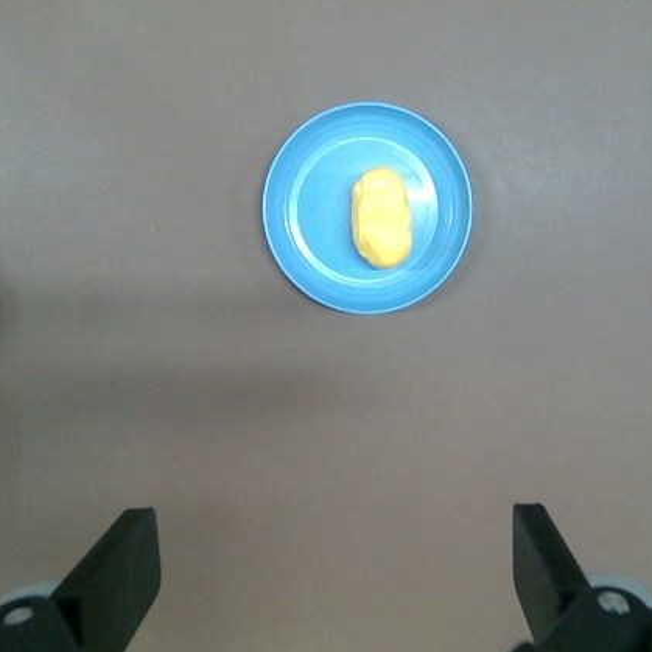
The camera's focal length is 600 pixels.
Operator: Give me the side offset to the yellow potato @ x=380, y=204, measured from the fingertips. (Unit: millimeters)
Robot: 19 mm to the right, more or less.
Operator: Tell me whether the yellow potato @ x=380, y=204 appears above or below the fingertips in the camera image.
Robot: The yellow potato @ x=380, y=204 appears above the fingertips in the camera image.
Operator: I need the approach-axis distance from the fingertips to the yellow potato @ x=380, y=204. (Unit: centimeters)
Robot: Looks like 38.4 cm.
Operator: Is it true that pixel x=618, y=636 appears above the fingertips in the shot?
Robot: No.
